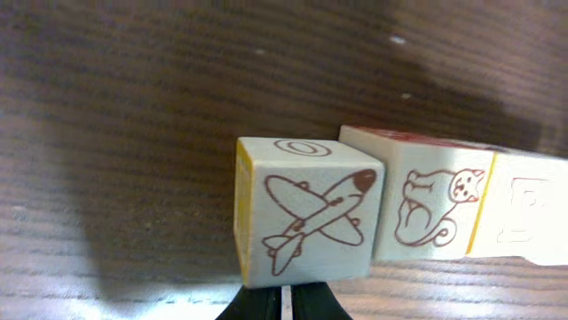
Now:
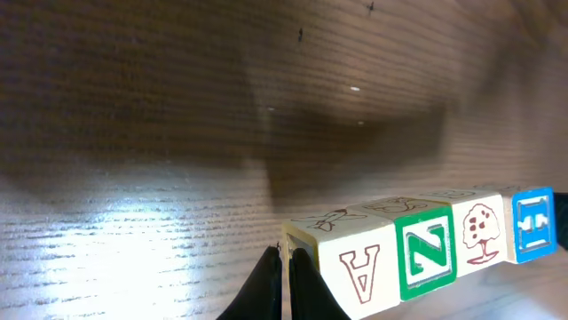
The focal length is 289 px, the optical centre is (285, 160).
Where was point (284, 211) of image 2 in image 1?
hidden
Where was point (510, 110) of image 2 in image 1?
out of view
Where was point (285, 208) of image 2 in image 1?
hidden
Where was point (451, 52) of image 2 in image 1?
[567, 4]
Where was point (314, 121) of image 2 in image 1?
[330, 82]
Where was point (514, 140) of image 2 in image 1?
out of view
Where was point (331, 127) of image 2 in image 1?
[358, 96]
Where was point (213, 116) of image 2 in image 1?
[169, 51]
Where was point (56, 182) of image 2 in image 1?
out of view
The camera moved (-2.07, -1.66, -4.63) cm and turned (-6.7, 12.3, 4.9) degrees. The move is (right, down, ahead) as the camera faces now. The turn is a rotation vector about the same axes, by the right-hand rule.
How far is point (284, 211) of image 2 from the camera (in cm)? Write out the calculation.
Same point in image 1: hidden, so can't triangulate
Depth ~ 14.0 cm
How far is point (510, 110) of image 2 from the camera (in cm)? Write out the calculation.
Same point in image 1: out of view, so can't triangulate
Depth ~ 21.6 cm
